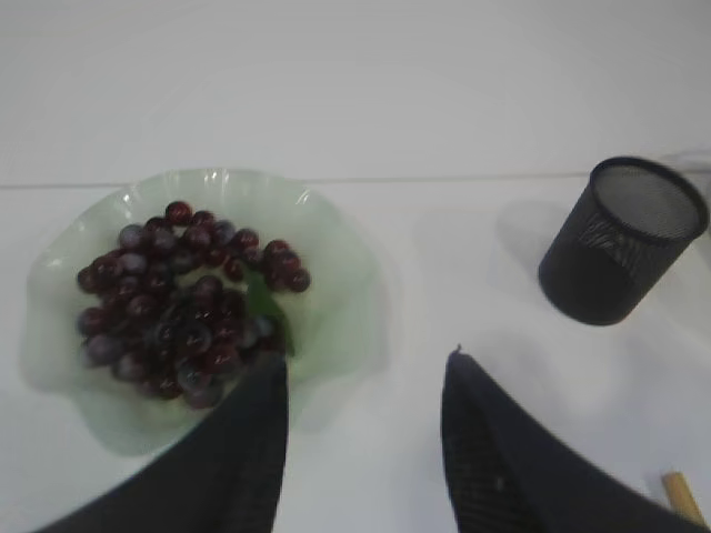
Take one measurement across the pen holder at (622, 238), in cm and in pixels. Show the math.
Real size: about 13.1 cm
Edges: (553, 305), (675, 171)
Size in the image = sqrt((675 - 553)^2 + (305 - 171)^2) = 181 px
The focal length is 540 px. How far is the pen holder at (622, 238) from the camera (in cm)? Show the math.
Distance = focal length * real size / size in the image = 540 * 13.1 / 181 = 39.1 cm
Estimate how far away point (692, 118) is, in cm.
63.7
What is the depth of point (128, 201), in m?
0.390
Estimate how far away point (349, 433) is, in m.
0.351
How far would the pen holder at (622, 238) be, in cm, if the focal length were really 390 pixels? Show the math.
Distance = focal length * real size / size in the image = 390 * 13.1 / 181 = 28.2 cm
